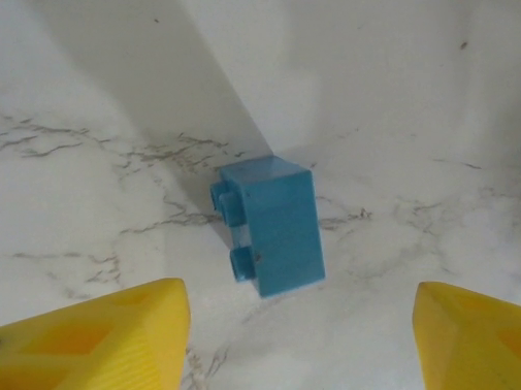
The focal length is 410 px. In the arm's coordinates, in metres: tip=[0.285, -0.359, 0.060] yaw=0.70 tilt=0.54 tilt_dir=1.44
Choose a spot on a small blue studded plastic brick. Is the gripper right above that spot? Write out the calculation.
Small blue studded plastic brick: pixel (270, 225)
Spot straight below the gripper: (281, 279)
Offset right in the picture ≈ -0.003 m
Offset up in the picture ≈ 0.015 m
Picture right, in the arm's axes = (cos(yaw), sin(yaw)) = (cos(0.70), sin(0.70)) = (0.765, 0.644)
Picture up, in the arm's axes = (-sin(yaw), cos(yaw)) = (-0.644, 0.765)
Move = offset right × picture right + offset up × picture up = -0.003 × (0.765, 0.644) + 0.015 × (-0.644, 0.765) = (-0.012, 0.010) m
Target = tip + move = (0.285, -0.359) + (-0.012, 0.010) = (0.273, -0.349) m
Distance to move = √((-0.012)² + 0.010²) = 0.016 m
Lined up (within 0.02 m)? 0.016 < 0.02, so yes
